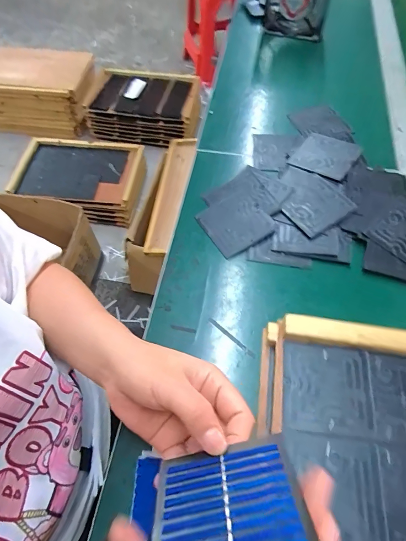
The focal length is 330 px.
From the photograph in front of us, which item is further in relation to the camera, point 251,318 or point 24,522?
point 251,318

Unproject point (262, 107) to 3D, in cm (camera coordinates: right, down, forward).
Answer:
(10.2, -28.0, 56.8)

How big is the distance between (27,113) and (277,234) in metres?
1.534

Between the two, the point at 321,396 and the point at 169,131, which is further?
the point at 169,131

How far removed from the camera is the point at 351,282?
1.274 ft

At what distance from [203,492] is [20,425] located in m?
0.172

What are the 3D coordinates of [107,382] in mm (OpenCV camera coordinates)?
(-78, 91, 270)

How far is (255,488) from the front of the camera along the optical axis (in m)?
0.182

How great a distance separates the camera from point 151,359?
0.832ft

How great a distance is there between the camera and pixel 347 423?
29.0 centimetres

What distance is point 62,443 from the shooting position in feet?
0.996

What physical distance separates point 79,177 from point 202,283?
1111 mm

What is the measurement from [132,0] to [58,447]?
99.71 inches

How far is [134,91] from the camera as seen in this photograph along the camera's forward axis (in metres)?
1.496

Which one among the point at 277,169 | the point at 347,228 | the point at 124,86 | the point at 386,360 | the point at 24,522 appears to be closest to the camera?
the point at 24,522

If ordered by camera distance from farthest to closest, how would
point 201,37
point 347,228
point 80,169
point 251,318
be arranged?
1. point 201,37
2. point 80,169
3. point 347,228
4. point 251,318

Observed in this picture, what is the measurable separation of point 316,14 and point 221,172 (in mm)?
412

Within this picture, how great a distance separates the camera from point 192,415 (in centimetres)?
21.7

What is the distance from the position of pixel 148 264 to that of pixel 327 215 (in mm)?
686

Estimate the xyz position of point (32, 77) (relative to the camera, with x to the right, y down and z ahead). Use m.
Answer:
(-0.755, -0.855, 1.470)

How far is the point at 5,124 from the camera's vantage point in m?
1.524

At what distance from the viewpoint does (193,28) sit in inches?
68.22

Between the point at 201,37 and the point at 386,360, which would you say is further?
the point at 201,37
